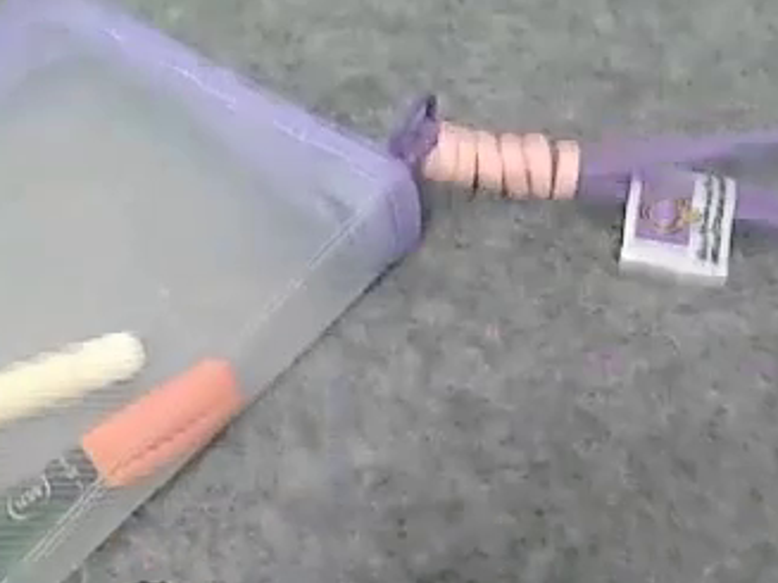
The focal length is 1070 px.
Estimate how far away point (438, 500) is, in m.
0.254
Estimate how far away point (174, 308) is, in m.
0.275
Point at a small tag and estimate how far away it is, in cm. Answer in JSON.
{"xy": [676, 227], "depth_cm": 29.5}
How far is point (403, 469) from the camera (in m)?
0.258
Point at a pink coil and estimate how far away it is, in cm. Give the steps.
Pixel: (503, 163)
Opposite edges: (428, 153), (579, 172)
Size in the image = sqrt((579 - 428)**2 + (172 - 153)**2) = 152 px
True size ~ 4.2 cm
Depth = focal length * true size / size in the image = 1070 * 4.2 / 152 = 29.6 cm
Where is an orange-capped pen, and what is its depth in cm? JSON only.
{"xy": [160, 419], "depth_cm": 24.9}
